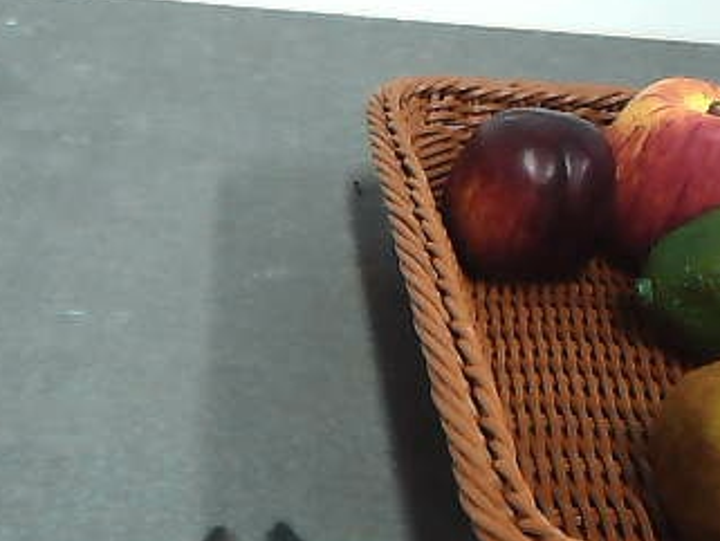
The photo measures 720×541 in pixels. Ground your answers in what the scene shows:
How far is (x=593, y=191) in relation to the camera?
0.386m

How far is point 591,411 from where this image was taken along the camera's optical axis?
1.110ft

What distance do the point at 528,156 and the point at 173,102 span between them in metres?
0.243

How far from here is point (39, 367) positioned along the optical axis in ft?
1.094

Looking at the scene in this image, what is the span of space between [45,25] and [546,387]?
436 mm

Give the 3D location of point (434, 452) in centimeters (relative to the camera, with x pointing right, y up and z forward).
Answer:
(2.3, -5.7, 32.3)

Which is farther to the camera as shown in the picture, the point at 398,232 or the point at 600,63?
the point at 600,63

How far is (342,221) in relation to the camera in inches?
17.89

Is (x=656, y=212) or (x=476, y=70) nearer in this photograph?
(x=656, y=212)

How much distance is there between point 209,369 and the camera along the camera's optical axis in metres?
0.346

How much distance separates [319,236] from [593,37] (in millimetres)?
388

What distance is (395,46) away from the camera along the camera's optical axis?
0.680 m

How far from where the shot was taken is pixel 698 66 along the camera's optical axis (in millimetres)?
718

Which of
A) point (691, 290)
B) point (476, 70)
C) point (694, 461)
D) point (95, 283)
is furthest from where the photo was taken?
point (476, 70)

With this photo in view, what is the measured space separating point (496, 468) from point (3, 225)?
0.263m

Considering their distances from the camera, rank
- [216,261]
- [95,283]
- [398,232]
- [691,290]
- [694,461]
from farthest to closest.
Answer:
[216,261] > [95,283] > [691,290] > [398,232] > [694,461]

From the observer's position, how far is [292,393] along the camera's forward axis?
34.1cm

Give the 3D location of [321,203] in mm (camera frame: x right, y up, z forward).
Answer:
(-18, 31, 468)

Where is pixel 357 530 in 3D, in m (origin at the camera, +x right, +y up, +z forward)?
(-0.001, -0.074, 0.289)

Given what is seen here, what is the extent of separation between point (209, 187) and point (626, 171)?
182mm

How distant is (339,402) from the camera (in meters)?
0.339

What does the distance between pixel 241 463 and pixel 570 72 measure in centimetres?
44.7

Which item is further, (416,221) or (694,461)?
(416,221)
